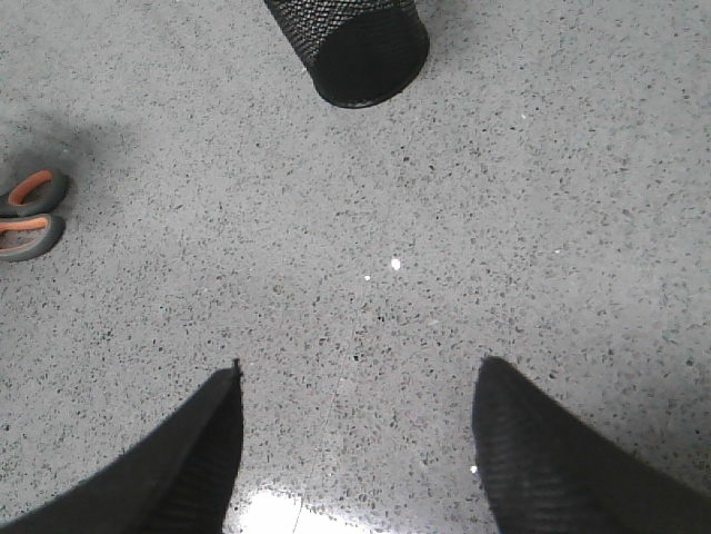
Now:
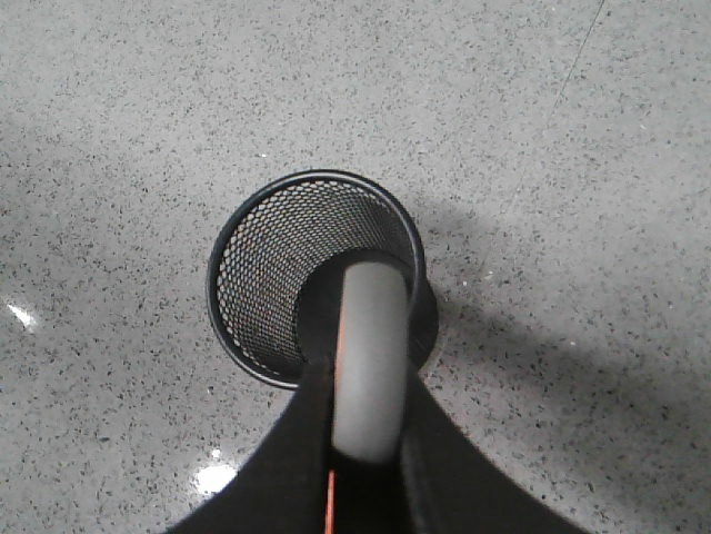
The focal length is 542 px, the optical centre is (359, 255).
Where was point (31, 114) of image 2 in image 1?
[87, 34]
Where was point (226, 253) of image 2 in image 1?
out of view
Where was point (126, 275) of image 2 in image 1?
[177, 101]
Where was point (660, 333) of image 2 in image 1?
out of view
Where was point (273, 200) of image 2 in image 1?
out of view
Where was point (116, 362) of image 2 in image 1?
[179, 156]
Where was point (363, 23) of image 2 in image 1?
out of view
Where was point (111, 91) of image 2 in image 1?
out of view
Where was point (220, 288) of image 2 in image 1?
out of view
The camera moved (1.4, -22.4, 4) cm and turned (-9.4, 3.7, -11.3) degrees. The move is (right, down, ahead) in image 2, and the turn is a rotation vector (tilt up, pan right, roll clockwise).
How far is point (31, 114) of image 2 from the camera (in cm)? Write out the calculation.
Match in image 1: (87, 34)
Lens distortion: small
Corrected for the turn = (87, 34) rotated by (9.4, -3.7, 11.3) degrees = (78, -150)
Disparity in y = -150 - 114 = -264 px
Pixels from centre = -150 - 255 = -405 px
Depth = (focal length × move down - pixels from centre × move ahead) / disparity = (542 × (-22.4) - (-405) × 4) / (-264) = (-12140.8 - (-1620)) / (-264) = -10520.8 / (-264) = 39.9 cm
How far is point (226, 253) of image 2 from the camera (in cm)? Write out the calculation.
Match in image 1: out of view, so can't triangulate
Depth ≈ 22.7 cm
